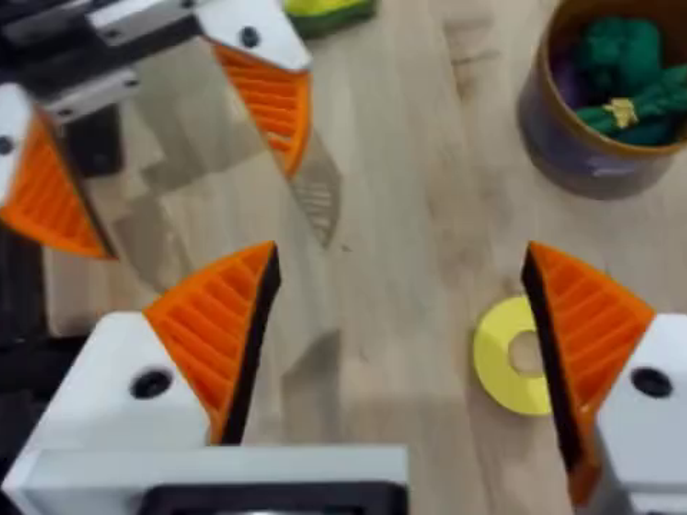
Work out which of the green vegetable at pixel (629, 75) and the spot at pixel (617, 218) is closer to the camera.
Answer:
The green vegetable at pixel (629, 75).
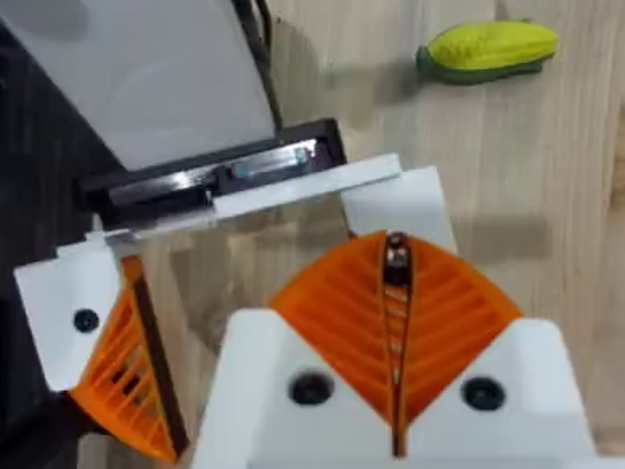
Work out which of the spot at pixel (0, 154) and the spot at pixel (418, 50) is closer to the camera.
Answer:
The spot at pixel (418, 50).
